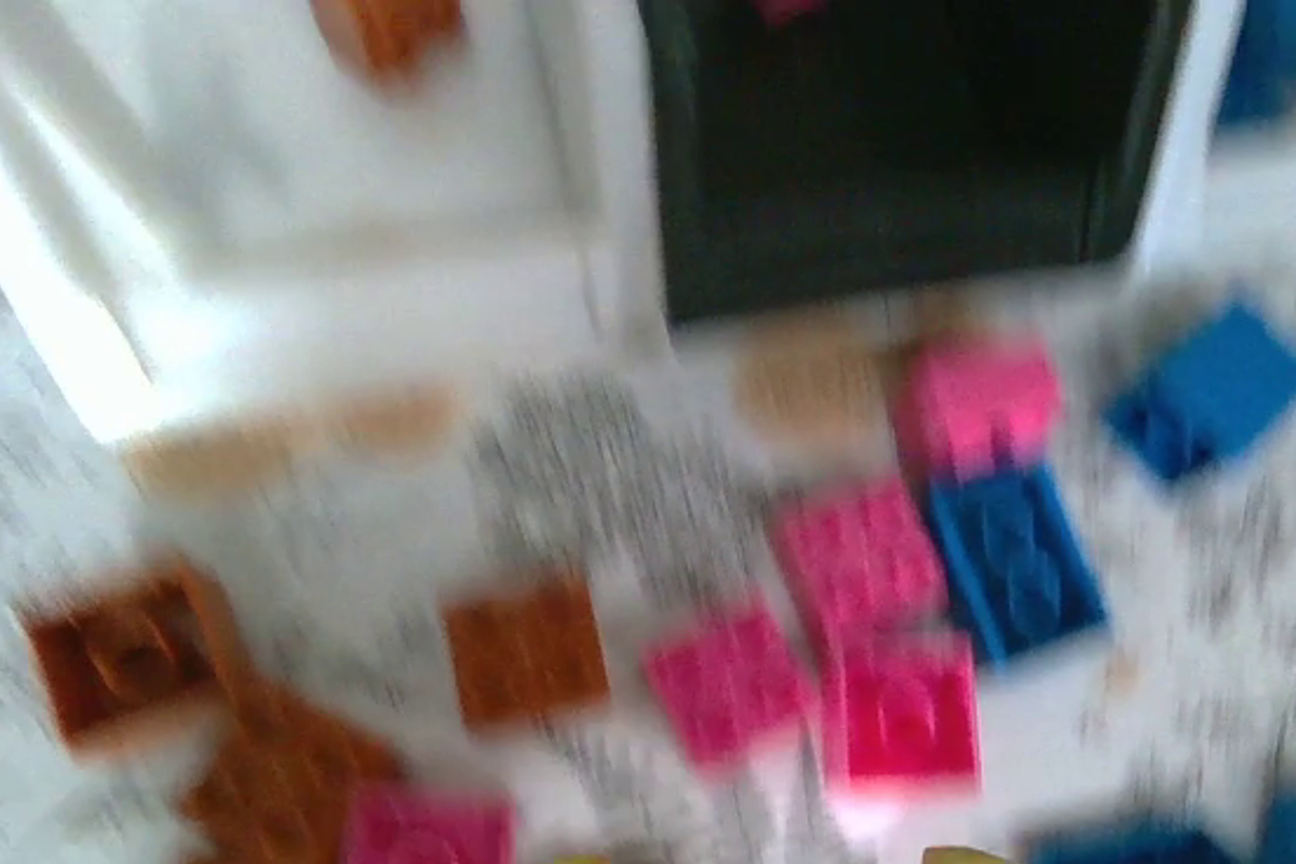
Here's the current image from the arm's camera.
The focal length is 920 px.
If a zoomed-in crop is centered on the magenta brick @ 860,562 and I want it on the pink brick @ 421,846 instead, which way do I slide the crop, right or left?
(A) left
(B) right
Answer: A
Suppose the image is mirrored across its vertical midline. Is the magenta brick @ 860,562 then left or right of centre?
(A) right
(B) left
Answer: B
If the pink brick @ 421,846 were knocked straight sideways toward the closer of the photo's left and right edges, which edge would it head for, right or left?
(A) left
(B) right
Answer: A
